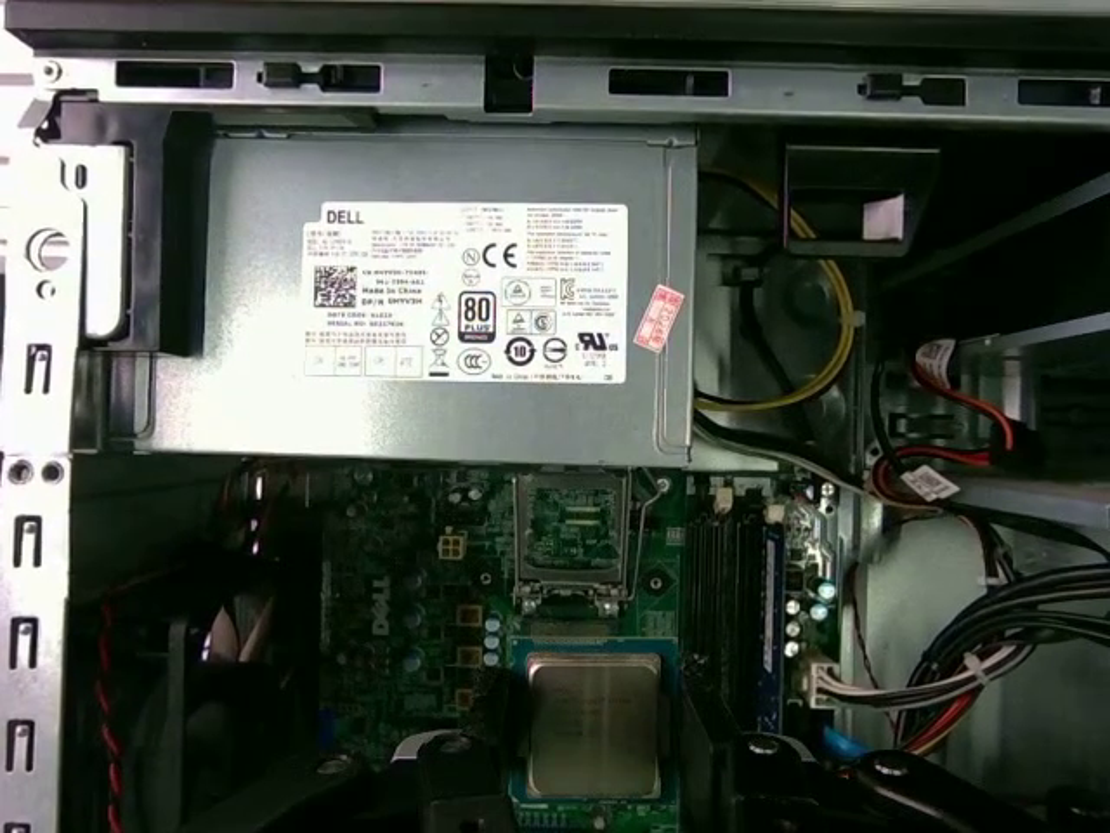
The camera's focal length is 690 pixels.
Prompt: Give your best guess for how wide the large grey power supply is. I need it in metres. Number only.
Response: 0.078

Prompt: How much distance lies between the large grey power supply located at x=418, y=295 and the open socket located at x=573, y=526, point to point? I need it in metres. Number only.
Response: 0.164

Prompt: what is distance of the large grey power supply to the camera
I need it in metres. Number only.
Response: 0.163

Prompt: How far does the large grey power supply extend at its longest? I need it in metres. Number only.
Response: 0.115

